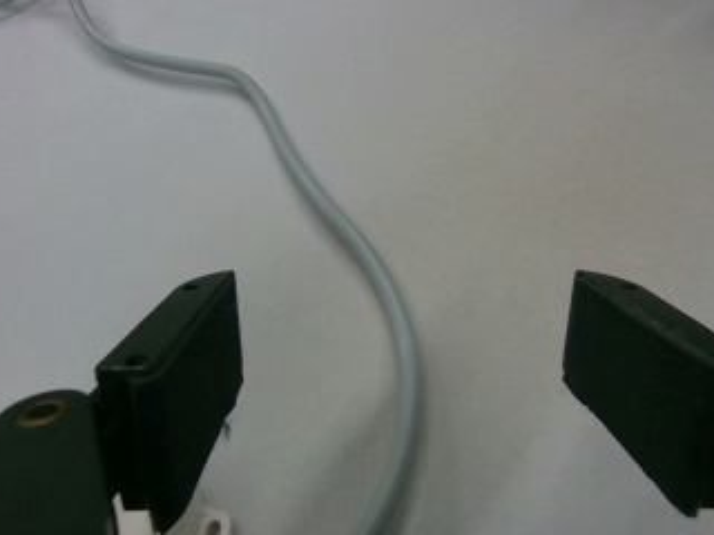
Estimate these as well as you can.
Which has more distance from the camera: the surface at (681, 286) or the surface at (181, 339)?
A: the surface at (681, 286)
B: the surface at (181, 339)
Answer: A
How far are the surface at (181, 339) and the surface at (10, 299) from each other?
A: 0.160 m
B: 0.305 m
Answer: A
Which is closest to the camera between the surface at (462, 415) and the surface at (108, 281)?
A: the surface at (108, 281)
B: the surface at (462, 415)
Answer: B
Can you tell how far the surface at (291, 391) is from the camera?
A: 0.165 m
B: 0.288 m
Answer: A
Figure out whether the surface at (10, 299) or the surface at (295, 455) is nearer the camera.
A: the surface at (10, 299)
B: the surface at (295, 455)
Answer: B
